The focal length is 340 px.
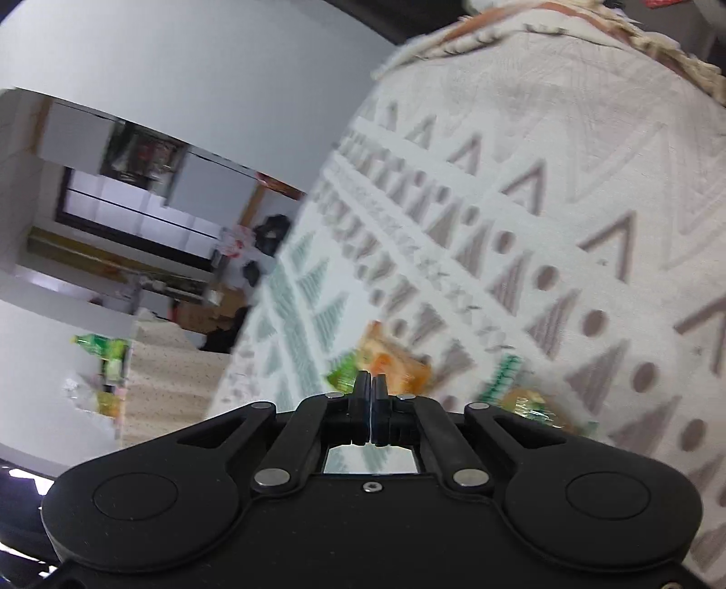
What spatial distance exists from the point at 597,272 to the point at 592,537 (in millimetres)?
172

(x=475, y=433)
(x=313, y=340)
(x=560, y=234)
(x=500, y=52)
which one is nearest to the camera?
(x=475, y=433)

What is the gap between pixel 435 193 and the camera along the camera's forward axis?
29.8 cm

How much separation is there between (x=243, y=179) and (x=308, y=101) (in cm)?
134.6

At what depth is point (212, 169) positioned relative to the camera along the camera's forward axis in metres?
2.191

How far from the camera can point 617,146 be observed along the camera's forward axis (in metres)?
0.153

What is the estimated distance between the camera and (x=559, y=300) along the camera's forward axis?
18.5 centimetres

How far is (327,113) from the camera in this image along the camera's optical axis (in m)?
1.278

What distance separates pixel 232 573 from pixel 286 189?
185.7cm

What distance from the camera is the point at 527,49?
190 millimetres

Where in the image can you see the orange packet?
(386,358)

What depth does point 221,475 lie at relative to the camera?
0.053 m

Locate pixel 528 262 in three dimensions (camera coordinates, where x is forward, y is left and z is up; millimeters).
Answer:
(208, -104, 24)

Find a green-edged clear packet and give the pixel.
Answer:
(522, 399)

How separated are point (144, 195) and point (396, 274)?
310.8 cm

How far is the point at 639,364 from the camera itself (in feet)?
0.439

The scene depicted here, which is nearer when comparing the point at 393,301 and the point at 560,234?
the point at 560,234

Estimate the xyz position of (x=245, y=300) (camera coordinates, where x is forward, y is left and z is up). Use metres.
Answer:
(2.060, 0.812, -0.011)

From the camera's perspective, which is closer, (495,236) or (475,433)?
(475,433)
